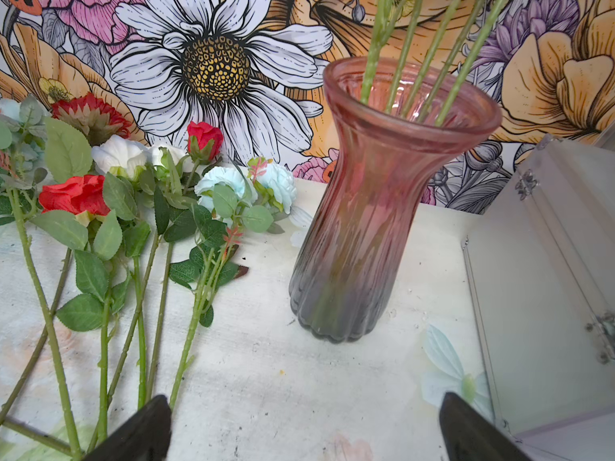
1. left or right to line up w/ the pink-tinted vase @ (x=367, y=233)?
right
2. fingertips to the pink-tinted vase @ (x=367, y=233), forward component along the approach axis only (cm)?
11.3 cm
